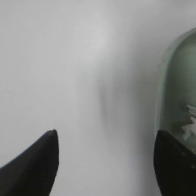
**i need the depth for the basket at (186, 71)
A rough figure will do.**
About 23 centimeters.

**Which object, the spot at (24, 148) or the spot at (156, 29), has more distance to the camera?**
The spot at (24, 148).

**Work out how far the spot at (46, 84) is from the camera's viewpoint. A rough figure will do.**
About 26 centimeters.

